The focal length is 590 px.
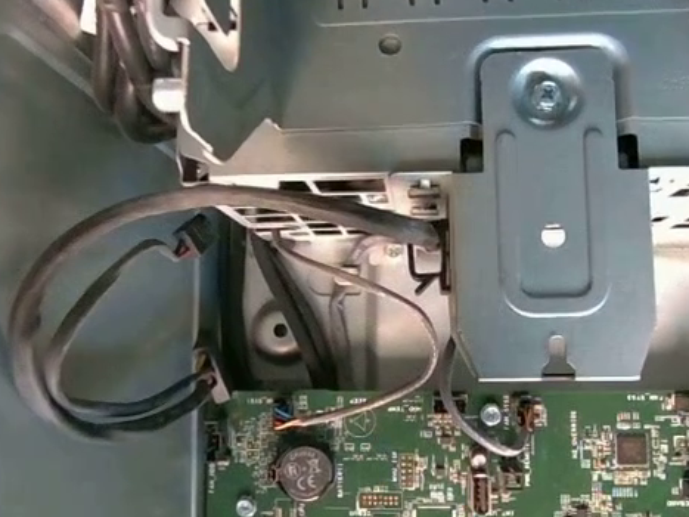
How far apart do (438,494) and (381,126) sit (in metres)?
0.139

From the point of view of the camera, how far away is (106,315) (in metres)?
0.164

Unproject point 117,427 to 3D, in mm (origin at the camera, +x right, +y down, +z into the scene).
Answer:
(-59, 44, 152)

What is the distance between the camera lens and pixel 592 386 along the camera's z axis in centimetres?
21.2

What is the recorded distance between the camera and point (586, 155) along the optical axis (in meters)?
0.144

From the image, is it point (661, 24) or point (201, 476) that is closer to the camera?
point (661, 24)

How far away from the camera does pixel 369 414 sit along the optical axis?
22.1cm

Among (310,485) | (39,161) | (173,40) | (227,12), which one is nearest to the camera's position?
(173,40)

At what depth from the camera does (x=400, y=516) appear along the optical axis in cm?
21.4

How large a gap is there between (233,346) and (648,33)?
18.2 cm

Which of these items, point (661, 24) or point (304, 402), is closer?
point (661, 24)

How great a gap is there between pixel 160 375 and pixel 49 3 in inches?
4.30

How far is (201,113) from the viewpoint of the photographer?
10.2 cm

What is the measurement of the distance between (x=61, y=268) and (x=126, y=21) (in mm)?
57

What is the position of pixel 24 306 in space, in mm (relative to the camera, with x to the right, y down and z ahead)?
(-66, 10, 123)

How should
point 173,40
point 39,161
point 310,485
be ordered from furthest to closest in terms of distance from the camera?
1. point 310,485
2. point 39,161
3. point 173,40

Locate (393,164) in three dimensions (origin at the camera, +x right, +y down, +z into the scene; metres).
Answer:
(0.013, -0.024, 0.152)

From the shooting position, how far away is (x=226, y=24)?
0.118 m

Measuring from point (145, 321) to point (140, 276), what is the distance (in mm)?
14

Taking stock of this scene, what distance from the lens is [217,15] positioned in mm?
113

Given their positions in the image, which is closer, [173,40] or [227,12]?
[173,40]

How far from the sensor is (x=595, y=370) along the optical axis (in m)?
0.136

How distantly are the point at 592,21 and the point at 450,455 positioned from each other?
152 mm
